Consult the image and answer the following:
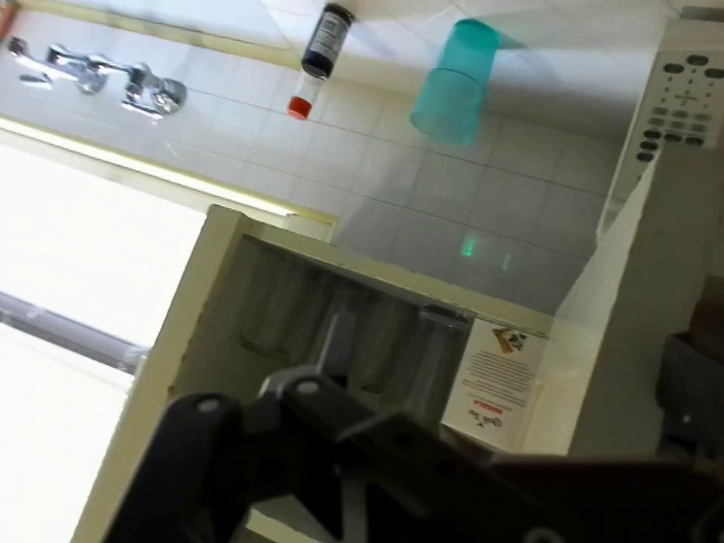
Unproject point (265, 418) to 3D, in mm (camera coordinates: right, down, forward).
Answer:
(-20, 30, 115)

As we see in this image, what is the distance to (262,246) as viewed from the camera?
0.719 meters

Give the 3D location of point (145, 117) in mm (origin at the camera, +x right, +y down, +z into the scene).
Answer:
(-424, -305, 1130)

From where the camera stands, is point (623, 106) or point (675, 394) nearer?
point (675, 394)

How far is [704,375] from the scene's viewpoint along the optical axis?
130 millimetres

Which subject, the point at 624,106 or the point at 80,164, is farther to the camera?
the point at 80,164

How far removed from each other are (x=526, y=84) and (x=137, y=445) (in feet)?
2.259

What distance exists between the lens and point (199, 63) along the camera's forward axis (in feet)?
3.676

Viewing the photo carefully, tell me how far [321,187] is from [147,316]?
0.430 meters

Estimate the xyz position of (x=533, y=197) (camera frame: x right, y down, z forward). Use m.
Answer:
(0.280, -0.120, 0.885)

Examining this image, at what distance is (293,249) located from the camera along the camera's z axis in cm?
68.2

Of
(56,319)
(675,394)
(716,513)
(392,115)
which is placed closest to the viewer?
(716,513)

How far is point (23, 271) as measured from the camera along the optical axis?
120.7 cm

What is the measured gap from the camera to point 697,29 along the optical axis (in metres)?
0.514

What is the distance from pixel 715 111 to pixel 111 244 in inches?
42.11

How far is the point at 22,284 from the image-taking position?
1.202 metres

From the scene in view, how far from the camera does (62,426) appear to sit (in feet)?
3.613

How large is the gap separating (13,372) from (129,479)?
26.06 inches

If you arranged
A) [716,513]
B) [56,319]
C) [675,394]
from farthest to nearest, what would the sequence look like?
1. [56,319]
2. [675,394]
3. [716,513]

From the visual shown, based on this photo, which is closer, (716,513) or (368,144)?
(716,513)

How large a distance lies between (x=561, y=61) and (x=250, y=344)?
21.64 inches

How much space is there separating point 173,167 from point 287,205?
25.3 centimetres

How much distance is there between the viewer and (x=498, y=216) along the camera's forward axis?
35.34 inches
